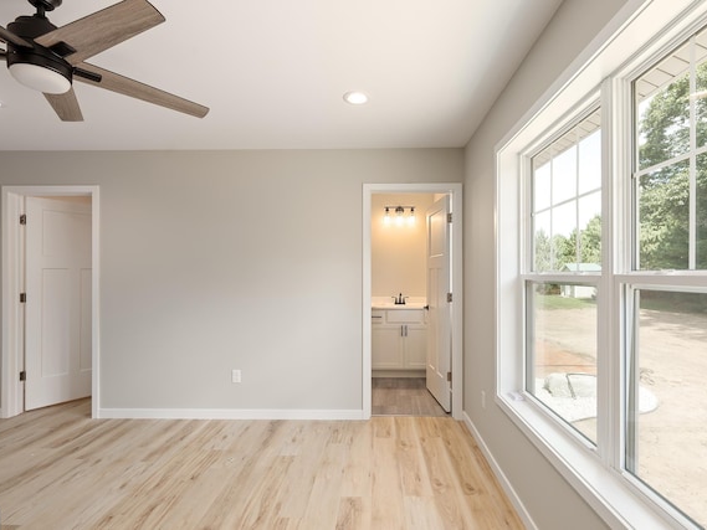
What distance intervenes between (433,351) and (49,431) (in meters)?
3.43

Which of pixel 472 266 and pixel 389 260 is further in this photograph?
pixel 389 260

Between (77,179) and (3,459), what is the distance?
2.29 meters

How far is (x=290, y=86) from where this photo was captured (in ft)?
7.38

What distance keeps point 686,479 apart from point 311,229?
2.88 meters

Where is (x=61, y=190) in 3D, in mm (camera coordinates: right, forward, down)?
(-2660, 3571, -681)

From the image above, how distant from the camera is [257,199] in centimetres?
345

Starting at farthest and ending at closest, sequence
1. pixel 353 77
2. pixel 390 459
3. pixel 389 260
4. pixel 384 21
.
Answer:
pixel 389 260 → pixel 390 459 → pixel 353 77 → pixel 384 21

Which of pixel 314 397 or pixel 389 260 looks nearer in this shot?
pixel 314 397

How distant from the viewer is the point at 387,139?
3.15 m

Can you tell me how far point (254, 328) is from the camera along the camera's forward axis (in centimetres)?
343

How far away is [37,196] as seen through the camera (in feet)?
12.3

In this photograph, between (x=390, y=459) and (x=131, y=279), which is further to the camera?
(x=131, y=279)

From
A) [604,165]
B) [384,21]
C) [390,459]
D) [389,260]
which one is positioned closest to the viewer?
[604,165]

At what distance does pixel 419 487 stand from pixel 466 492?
28 cm

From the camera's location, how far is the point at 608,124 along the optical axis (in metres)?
1.38

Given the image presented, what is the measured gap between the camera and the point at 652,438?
1.21 meters

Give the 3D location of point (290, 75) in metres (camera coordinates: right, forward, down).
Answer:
(-0.35, 2.12, -1.06)

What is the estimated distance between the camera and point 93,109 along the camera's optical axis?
8.71ft

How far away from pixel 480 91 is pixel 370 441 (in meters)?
2.59

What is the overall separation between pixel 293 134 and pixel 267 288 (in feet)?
4.44

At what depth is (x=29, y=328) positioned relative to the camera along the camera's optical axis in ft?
11.9

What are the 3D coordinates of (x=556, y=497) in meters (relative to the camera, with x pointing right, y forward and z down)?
(0.86, 1.54, 0.98)
